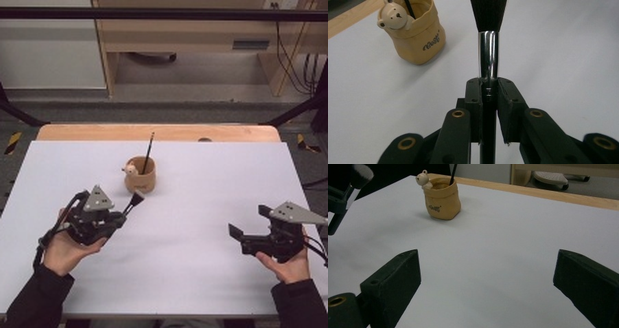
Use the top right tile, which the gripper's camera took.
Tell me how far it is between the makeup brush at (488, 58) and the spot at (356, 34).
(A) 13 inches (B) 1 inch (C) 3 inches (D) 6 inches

A

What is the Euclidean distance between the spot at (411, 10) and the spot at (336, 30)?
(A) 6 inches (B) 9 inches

B

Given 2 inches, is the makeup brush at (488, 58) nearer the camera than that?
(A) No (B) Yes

A

